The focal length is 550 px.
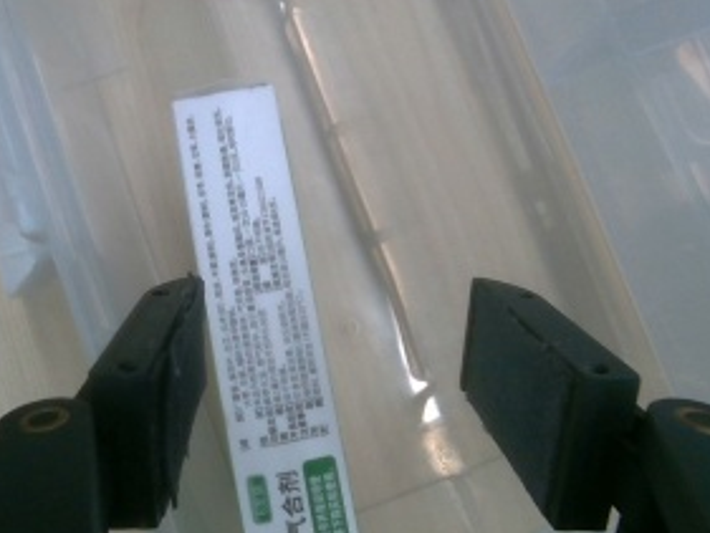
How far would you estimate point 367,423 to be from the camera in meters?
0.227

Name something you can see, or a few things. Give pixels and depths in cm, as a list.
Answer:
- box (261,319): 13.2 cm

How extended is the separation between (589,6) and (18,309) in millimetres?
284

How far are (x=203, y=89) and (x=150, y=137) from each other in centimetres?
3.1

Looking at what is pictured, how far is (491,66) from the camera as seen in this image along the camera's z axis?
255mm

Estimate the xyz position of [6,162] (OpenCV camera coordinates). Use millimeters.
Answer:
(-85, -26, 125)

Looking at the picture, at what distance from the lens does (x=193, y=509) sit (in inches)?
8.34

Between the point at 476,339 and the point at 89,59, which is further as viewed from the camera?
the point at 89,59

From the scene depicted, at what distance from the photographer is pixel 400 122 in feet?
0.805

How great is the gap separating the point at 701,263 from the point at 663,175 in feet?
0.137

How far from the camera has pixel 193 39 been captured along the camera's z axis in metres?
0.237

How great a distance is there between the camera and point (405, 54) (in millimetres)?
250

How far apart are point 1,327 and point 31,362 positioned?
0.065ft

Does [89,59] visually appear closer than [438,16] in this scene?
Yes

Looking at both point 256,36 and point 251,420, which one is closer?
point 251,420

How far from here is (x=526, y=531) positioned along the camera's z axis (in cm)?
23.1

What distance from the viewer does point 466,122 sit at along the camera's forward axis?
250 mm

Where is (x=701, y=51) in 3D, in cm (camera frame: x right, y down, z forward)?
(15.4, -9.7, 27.0)
